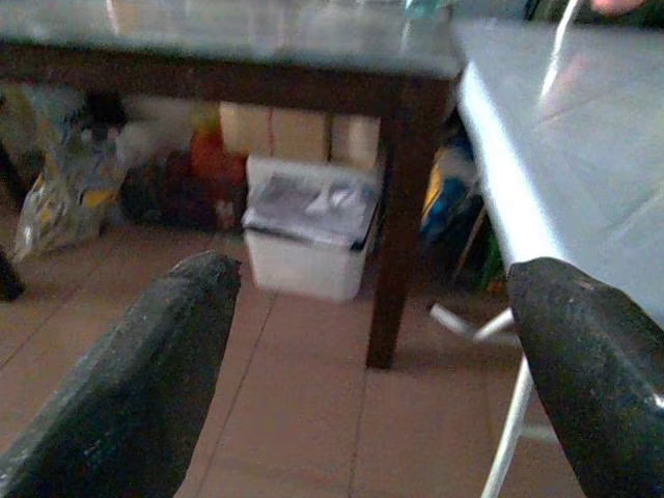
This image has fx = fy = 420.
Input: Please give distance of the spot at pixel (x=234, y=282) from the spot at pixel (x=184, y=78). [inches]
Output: 24.8 inches
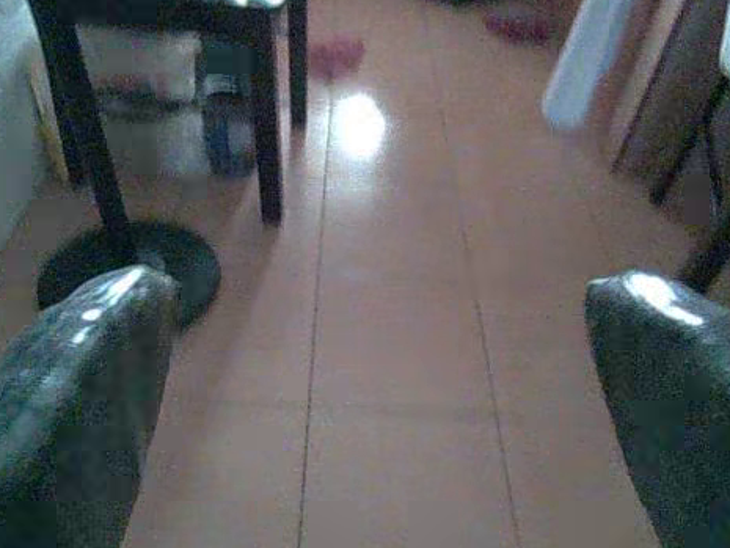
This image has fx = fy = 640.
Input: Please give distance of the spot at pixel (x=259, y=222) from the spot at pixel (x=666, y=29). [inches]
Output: 33.7 inches
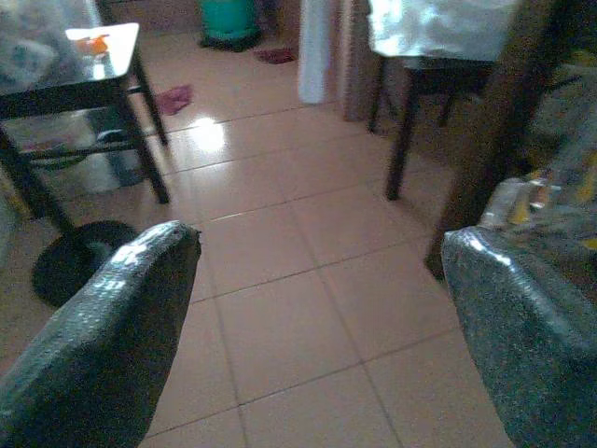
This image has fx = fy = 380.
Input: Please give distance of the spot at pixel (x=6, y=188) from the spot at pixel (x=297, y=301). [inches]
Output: 36.3 inches
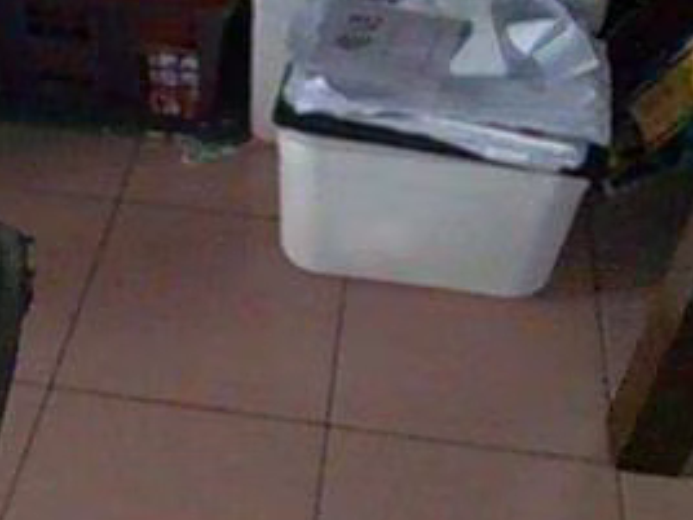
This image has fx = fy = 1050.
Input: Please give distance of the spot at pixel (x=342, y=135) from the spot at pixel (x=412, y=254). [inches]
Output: 7.3 inches
